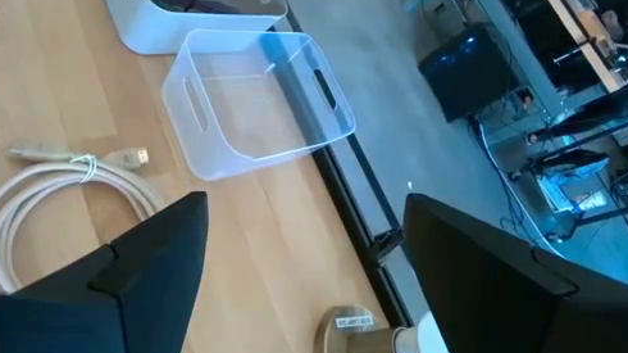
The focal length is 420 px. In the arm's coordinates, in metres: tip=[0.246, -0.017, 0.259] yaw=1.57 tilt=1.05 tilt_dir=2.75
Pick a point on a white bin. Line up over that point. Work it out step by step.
White bin: at (254, 100)
Going straight down, the gripper lands at: (75, 333)
Error right in the image ≈ 0.145 m
Error up in the image ≈ 0.279 m
Image right, in the arm's axes = (cos(yaw), sin(yaw)) = (cos(1.57), sin(1.57)) = (0.001, 1.000)
Image up, in the arm's axes = (-sin(yaw), cos(yaw)) = (-1.000, 0.001)
Move = error right * image right + error up * image up = 0.145 * (0.001, 1.000) + 0.279 * (-1.000, 0.001) = (-0.279, 0.145) m
New position = tip + move = (0.246, -0.017) + (-0.279, 0.145) = (-0.033, 0.128) m
Distance to move = sqrt((-0.279)^2 + 0.145^2) = 0.314 m
Lined up already (within 0.02 m)? 0.314 >= 0.02, so no
